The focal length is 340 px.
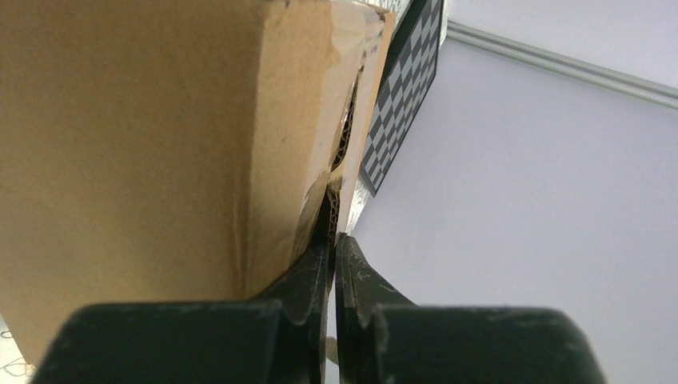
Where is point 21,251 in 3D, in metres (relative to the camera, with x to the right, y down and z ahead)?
(-0.102, 0.018, 0.109)

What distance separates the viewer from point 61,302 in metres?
0.117

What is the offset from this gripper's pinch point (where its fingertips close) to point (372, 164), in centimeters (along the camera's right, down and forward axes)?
(6.0, -7.5, 46.8)

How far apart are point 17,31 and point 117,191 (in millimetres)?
39

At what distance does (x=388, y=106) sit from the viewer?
1.760 ft

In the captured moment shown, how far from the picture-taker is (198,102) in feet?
0.223

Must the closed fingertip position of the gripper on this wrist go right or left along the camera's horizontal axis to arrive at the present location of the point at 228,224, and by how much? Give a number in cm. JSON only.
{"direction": "left", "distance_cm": 2.4}

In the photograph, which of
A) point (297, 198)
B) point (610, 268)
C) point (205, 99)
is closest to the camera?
point (205, 99)

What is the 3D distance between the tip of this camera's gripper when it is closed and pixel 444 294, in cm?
69.5

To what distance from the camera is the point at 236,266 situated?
86 millimetres

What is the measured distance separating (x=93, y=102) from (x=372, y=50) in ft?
0.245

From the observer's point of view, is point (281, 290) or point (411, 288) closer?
point (281, 290)

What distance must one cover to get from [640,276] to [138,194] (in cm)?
89.3

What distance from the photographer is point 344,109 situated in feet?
0.324

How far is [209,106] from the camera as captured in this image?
0.222ft

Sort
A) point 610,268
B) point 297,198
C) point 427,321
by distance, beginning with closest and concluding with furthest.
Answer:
point 427,321
point 297,198
point 610,268

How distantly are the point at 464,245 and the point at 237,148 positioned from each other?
2.531 ft

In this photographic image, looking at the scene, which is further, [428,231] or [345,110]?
[428,231]

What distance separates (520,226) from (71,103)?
81.3 cm

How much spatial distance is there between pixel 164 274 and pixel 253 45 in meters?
0.068

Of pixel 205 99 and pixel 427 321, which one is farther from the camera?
pixel 205 99

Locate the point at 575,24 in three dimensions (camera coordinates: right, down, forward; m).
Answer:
(0.432, -0.316, 0.626)

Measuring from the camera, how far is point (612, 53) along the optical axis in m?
0.652

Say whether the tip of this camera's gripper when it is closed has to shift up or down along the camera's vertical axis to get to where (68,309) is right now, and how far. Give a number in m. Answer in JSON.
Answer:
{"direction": "down", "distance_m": 0.021}

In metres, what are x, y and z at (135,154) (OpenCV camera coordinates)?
(-0.047, -0.010, 0.079)

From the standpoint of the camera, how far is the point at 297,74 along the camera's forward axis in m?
0.070

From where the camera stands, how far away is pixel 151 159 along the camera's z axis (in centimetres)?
7.8
